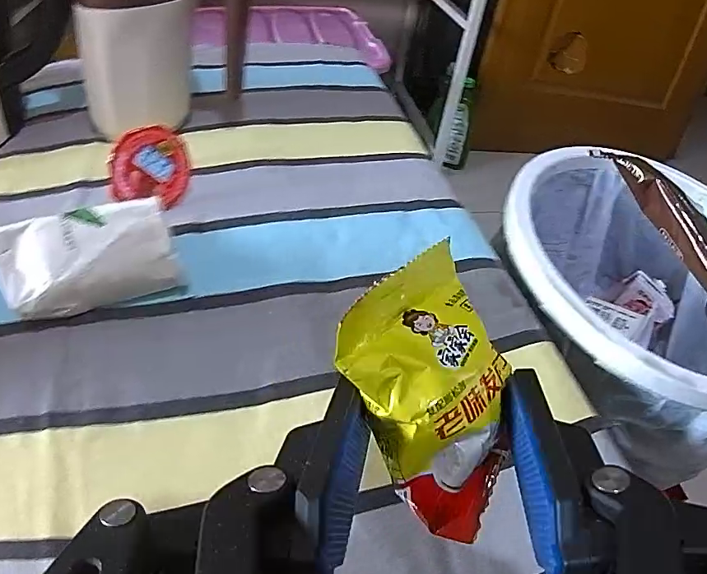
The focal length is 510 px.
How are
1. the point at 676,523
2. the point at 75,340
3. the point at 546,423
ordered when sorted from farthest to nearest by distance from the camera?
the point at 75,340 → the point at 546,423 → the point at 676,523

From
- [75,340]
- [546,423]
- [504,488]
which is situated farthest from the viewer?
[75,340]

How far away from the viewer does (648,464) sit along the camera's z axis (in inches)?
9.40

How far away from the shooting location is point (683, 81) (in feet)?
4.00

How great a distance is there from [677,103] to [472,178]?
2.556 feet

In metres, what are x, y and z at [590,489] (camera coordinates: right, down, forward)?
(0.038, 0.035, 0.073)

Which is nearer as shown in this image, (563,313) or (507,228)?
(563,313)

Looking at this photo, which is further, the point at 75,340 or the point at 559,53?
the point at 559,53

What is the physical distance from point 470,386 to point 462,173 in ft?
3.94

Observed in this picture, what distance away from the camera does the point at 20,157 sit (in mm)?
288

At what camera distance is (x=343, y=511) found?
87mm

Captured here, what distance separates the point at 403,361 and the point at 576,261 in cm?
35.5

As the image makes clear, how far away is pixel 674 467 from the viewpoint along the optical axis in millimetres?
232

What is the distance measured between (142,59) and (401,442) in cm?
27.1

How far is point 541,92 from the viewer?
1.20 meters

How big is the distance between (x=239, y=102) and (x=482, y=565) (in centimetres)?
33.3

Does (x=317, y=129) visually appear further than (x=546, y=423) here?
Yes

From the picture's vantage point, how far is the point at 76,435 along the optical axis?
172 millimetres

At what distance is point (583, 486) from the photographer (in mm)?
75

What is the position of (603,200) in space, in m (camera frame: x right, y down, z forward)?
(0.207, -0.072, 0.381)

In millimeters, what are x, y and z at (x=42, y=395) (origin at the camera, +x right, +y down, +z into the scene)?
(-132, 47, 181)

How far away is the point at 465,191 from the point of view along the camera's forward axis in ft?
3.88

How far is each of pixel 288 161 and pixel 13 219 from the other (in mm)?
177
